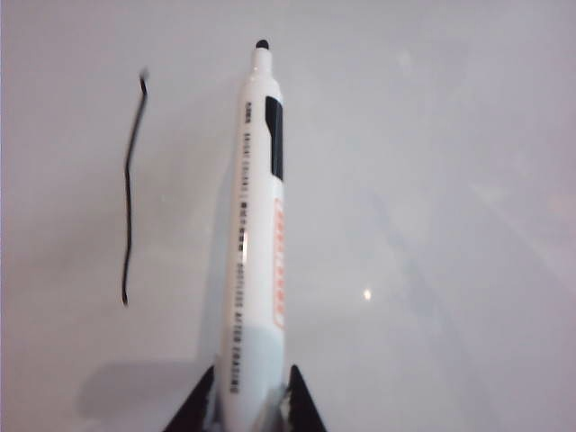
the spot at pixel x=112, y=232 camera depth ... 22.3 cm
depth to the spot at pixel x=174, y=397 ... 25.2 cm
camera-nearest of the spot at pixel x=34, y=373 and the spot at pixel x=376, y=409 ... The spot at pixel x=376, y=409
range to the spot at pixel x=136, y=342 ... 24.4 cm
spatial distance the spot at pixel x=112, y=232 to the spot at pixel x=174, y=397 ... 10.9 cm
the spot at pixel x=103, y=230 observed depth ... 22.4 cm
